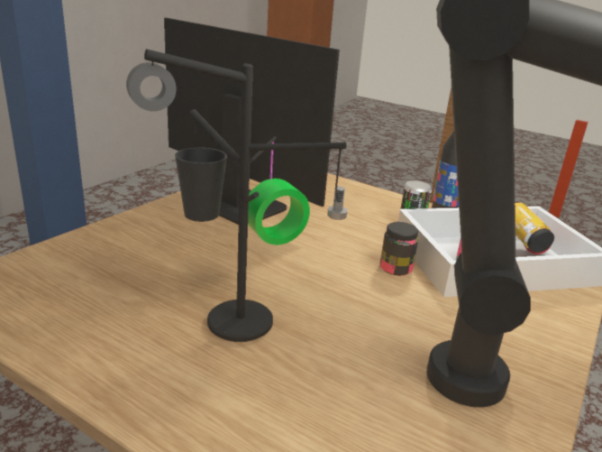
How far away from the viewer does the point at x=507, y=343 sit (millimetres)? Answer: The estimated depth of the point at x=507, y=343 from the camera is 910 millimeters.
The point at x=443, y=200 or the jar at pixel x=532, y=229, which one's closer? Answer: The jar at pixel x=532, y=229 and the point at x=443, y=200 differ in depth, and the closer of them is the jar at pixel x=532, y=229.
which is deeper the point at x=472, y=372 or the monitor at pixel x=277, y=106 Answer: Of the point at x=472, y=372 and the monitor at pixel x=277, y=106, the more distant from the viewpoint is the monitor at pixel x=277, y=106.
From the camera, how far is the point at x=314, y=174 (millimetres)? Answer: From where the picture was taken, the point at x=314, y=174 is about 1169 millimeters away.
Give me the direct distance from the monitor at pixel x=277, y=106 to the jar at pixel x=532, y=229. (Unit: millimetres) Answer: Between the monitor at pixel x=277, y=106 and the jar at pixel x=532, y=229, the distance is 624 millimeters.
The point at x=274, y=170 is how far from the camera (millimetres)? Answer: Along the camera's viewing axis, the point at x=274, y=170 is 1247 millimeters out.
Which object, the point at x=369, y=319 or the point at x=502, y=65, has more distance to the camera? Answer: Depth comparison of the point at x=369, y=319 and the point at x=502, y=65: the farther is the point at x=369, y=319.
